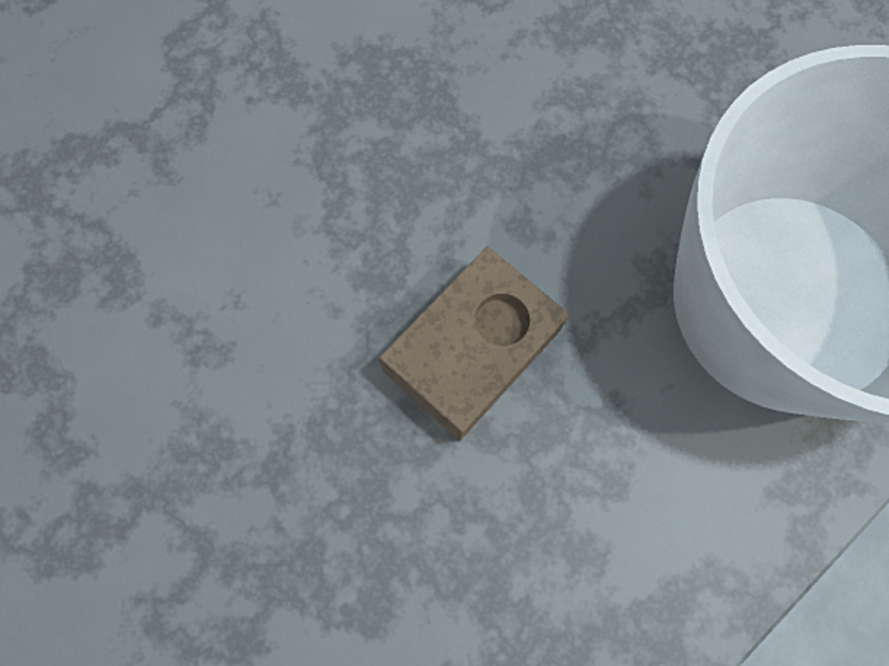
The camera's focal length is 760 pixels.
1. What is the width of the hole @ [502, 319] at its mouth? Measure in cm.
2
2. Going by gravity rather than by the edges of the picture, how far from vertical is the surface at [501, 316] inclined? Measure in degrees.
90
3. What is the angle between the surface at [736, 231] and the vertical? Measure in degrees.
90
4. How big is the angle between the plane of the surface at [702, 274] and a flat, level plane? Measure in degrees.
81
